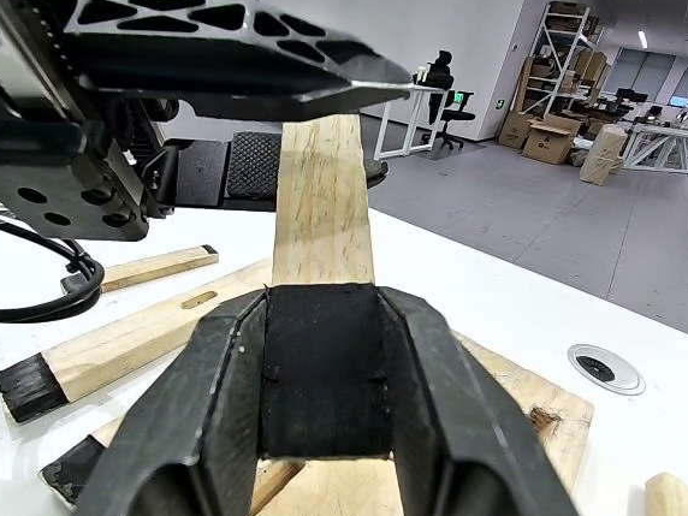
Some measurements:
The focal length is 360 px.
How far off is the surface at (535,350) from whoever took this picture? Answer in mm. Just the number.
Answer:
335
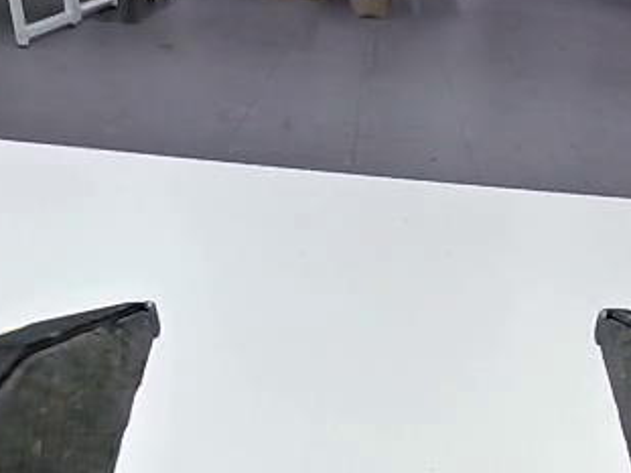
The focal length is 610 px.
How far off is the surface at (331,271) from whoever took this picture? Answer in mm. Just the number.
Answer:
301
